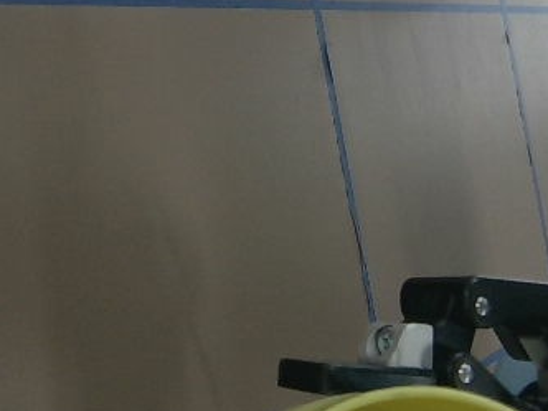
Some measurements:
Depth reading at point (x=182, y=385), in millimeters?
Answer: Depth: 557 millimeters.
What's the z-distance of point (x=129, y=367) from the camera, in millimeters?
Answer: About 522 millimeters.
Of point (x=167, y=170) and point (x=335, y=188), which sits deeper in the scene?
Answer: I'd go with point (x=335, y=188).
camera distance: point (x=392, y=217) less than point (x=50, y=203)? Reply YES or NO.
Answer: NO.
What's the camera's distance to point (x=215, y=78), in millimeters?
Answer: Depth: 608 millimeters.
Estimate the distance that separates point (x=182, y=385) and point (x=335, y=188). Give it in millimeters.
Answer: The distance is about 247 millimeters.
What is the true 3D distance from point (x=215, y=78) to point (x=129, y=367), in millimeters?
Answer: Estimated: 233 millimeters.
